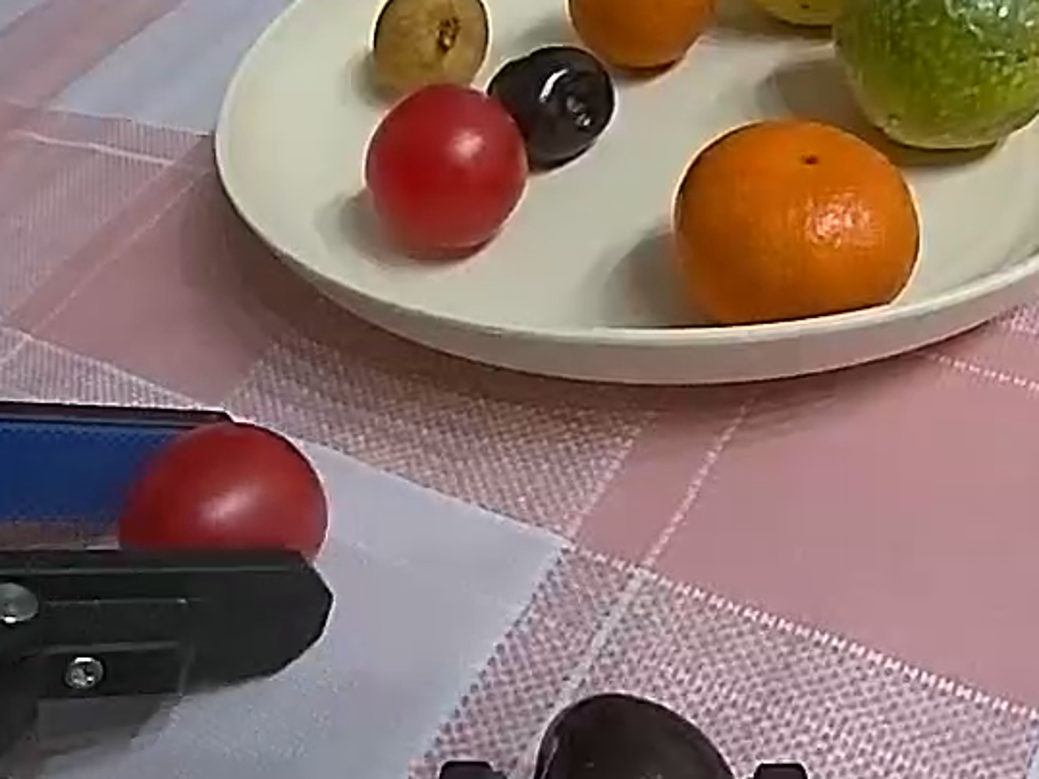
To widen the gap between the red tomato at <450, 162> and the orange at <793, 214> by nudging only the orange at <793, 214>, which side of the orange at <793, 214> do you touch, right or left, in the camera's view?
left

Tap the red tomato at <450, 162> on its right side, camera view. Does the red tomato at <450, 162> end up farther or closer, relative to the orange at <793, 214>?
farther

